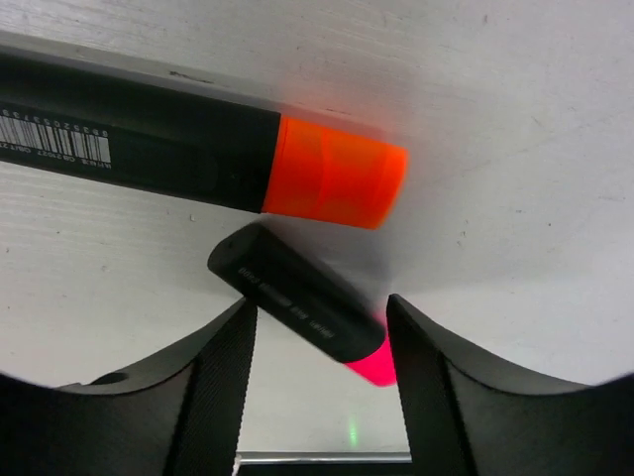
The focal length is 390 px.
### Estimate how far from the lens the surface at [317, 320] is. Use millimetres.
That's 131 millimetres.

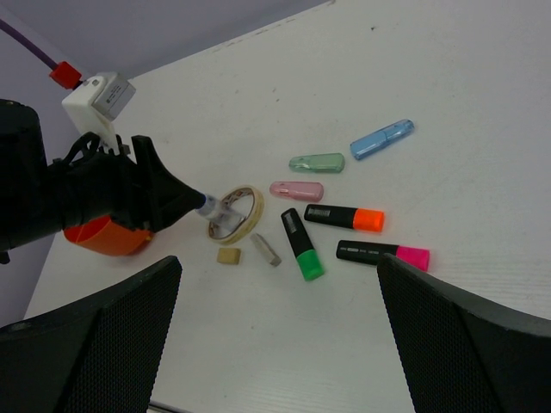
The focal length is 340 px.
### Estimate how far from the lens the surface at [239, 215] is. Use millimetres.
That's 522 millimetres.

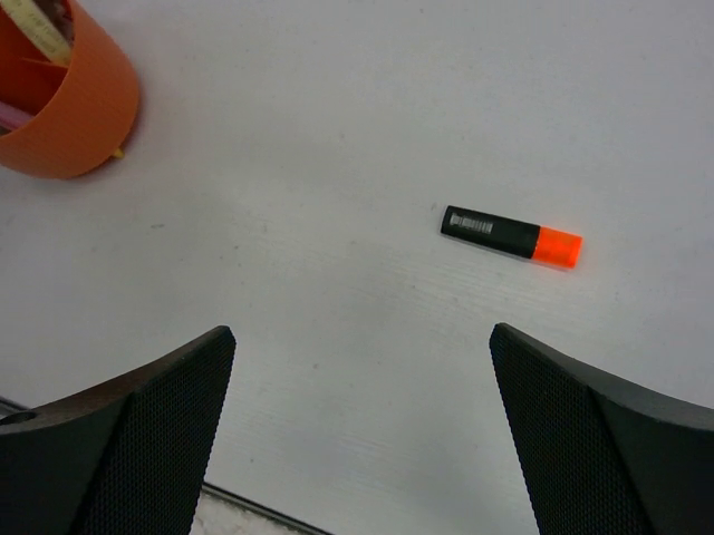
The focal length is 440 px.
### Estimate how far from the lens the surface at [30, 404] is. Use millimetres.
That's 375 millimetres.

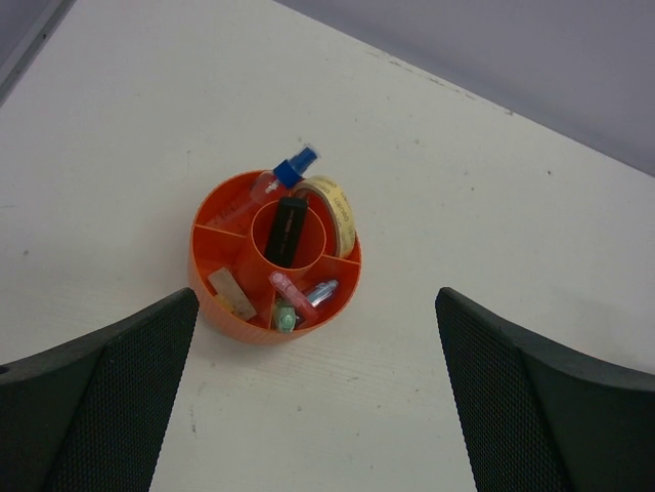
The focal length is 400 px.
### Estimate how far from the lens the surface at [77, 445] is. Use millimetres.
That's 81 millimetres.

